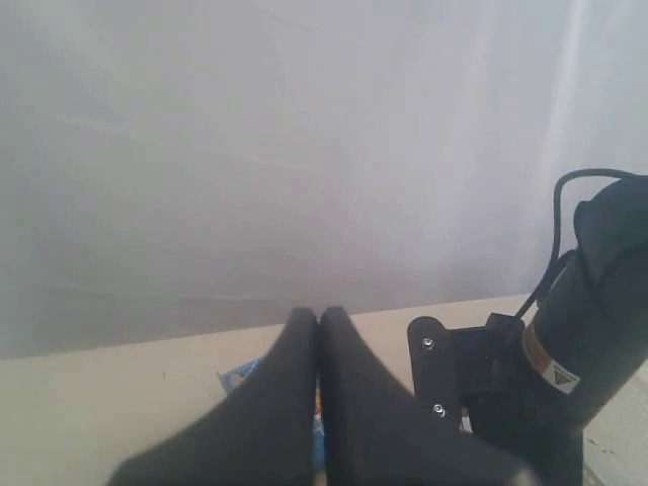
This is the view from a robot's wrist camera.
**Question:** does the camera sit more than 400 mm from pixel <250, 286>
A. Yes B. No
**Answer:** A.

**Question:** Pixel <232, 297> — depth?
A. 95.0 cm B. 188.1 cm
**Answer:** A.

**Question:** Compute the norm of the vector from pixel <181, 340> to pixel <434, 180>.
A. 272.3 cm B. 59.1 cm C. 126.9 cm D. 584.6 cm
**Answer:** B.

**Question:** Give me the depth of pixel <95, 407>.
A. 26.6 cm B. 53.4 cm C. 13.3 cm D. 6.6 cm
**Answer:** B.

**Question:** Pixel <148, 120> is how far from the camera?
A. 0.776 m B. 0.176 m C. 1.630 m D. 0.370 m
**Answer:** A.

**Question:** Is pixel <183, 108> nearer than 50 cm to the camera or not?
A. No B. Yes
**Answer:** A.

